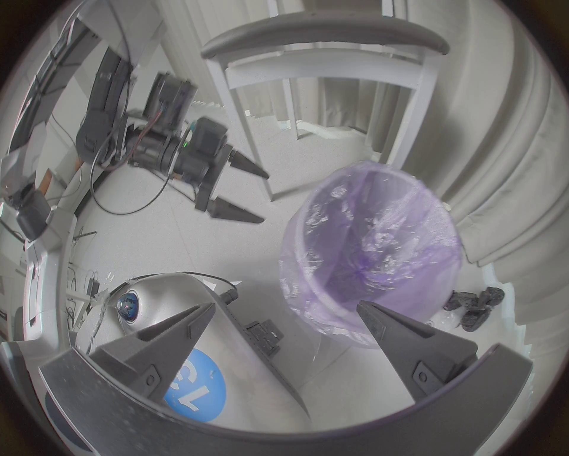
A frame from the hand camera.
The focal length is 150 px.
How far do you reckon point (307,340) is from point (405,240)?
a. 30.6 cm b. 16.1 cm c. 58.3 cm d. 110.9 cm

a

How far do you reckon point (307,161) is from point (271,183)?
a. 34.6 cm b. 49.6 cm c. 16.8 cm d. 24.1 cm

c

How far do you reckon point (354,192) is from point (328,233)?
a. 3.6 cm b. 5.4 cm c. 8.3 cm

c

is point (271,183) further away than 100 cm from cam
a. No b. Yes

a

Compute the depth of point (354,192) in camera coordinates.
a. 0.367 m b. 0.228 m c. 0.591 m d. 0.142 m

b

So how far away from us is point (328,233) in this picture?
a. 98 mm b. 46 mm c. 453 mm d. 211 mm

d

